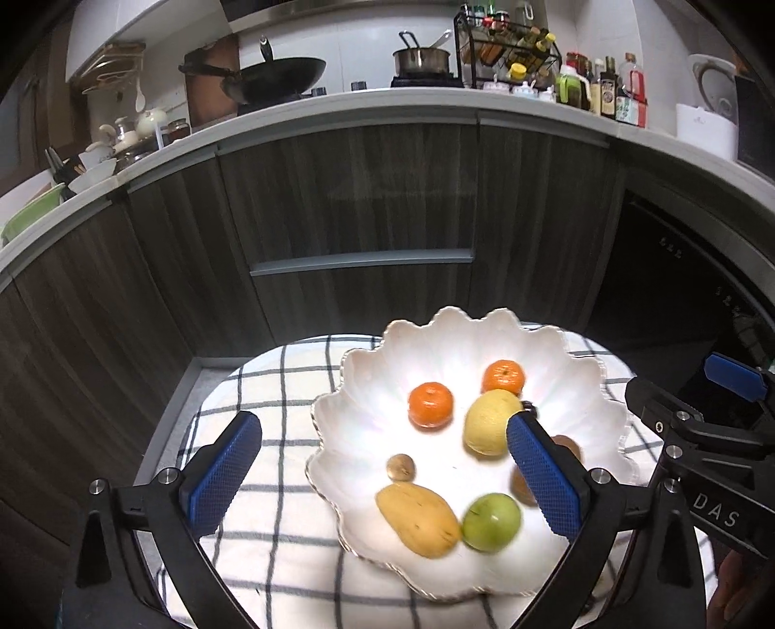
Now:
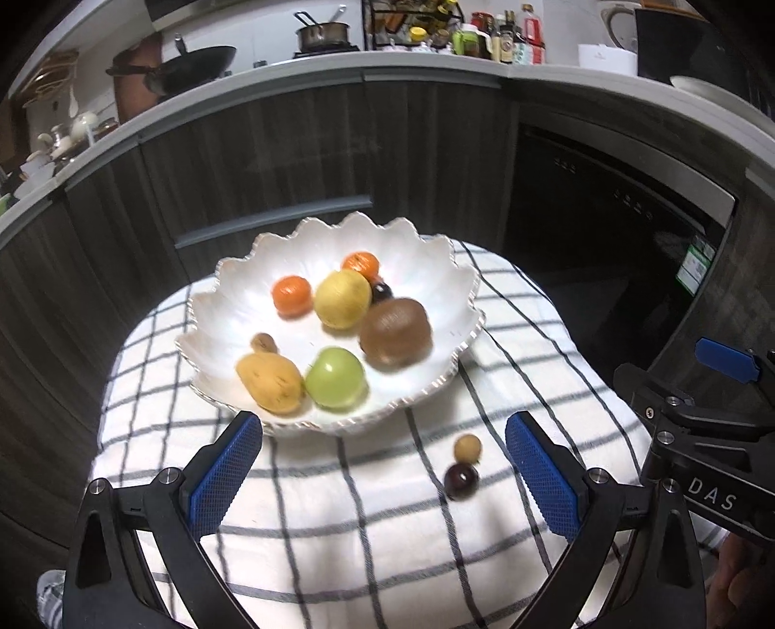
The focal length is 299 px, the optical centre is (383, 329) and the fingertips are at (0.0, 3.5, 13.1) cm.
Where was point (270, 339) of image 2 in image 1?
[411, 463]
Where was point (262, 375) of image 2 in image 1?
[424, 527]
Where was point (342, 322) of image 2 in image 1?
[493, 451]
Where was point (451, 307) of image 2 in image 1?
[600, 441]
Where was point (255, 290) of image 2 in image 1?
[385, 391]
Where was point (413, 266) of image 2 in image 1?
[560, 385]
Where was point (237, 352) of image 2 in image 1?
[370, 474]
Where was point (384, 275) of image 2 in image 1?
[526, 387]
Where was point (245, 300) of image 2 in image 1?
[374, 403]
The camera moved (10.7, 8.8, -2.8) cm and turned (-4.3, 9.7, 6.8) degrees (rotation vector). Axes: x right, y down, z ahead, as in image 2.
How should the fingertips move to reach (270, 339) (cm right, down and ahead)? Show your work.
Match in image 1: (411, 463)
Lens distortion: too large to triangulate
Depth ≈ 27.8 cm
Right of the camera ≈ -11.2 cm
Down from the camera ≈ 1.0 cm
From the fingertips = (right, down, depth) − fingertips = (-11.2, 1.0, 27.8) − (0.0, 3.5, 13.1) = (-11.2, -2.5, 14.7) cm
Between the fingers? no
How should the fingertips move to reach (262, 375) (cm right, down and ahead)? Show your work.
Match in image 1: (424, 527)
Lens distortion: too large to triangulate
Depth ≈ 21.6 cm
Right of the camera ≈ -9.4 cm
Down from the camera ≈ 3.6 cm
From the fingertips = (right, down, depth) − fingertips = (-9.4, 3.6, 21.6) − (0.0, 3.5, 13.1) = (-9.4, 0.1, 8.5) cm
Between the fingers? no
